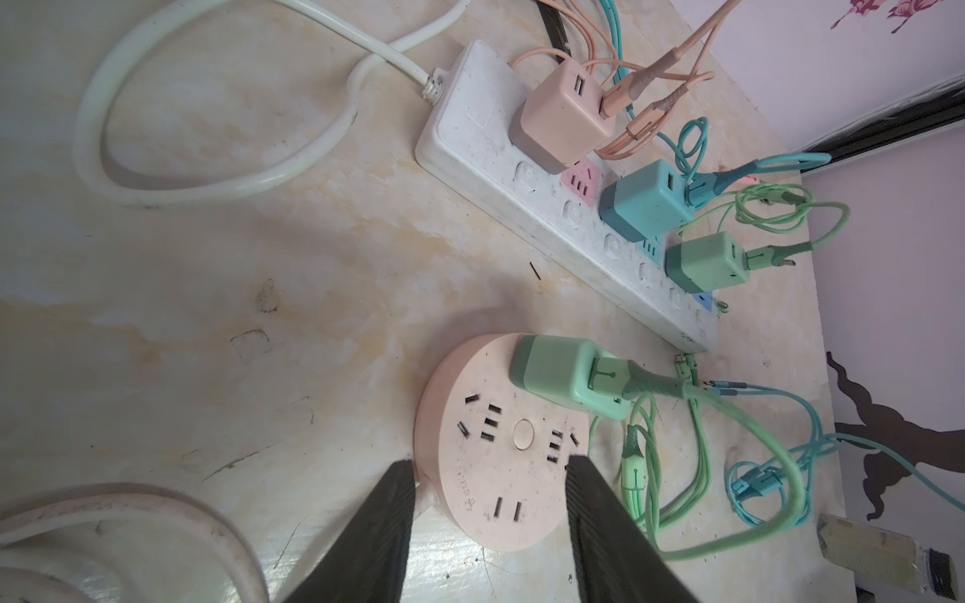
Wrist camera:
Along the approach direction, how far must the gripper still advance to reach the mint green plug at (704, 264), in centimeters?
17.1 centimeters
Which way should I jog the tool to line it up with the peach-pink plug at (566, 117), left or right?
Right
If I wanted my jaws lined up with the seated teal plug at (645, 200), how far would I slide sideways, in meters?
0.100 meters to the right
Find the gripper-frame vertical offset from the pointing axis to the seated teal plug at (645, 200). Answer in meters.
0.039 meters up
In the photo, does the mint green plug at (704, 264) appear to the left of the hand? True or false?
False
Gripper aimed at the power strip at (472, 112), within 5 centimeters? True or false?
False
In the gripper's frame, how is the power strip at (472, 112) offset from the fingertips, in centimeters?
0.8 centimeters to the left / 8.5 centimeters up / 14.7 centimeters forward
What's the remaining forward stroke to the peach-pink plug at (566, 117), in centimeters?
13.1 centimeters
